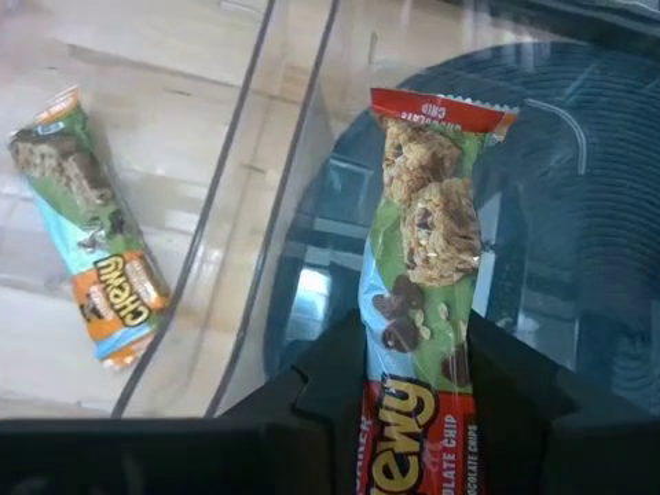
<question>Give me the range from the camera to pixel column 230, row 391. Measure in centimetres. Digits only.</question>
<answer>21.3</answer>
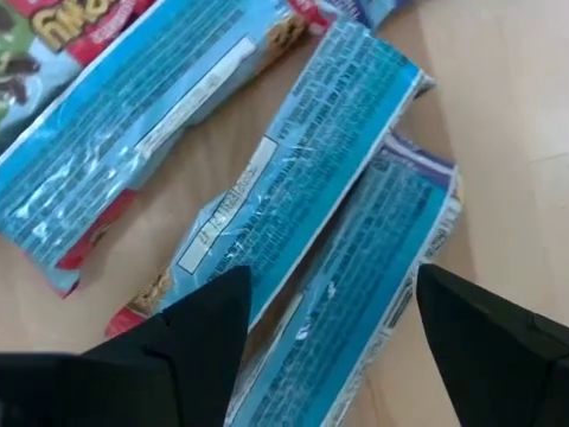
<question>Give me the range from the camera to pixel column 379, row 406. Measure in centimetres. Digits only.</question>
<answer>13.0</answer>
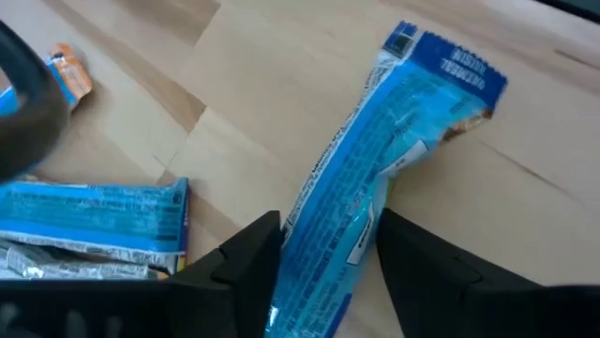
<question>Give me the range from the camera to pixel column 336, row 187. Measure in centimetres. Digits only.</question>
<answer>9.0</answer>
